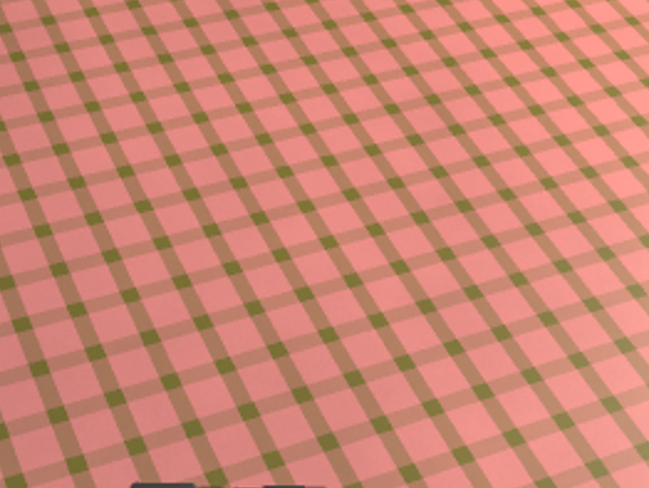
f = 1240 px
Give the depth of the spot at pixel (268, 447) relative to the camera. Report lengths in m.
Maybe 0.255 m.
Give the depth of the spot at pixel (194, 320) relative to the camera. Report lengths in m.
Maybe 0.274 m.
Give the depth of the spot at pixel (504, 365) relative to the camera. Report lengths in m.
Maybe 0.279 m.
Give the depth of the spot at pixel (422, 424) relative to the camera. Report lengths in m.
Maybe 0.265 m.
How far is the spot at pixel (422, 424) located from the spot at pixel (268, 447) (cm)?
3.3 cm
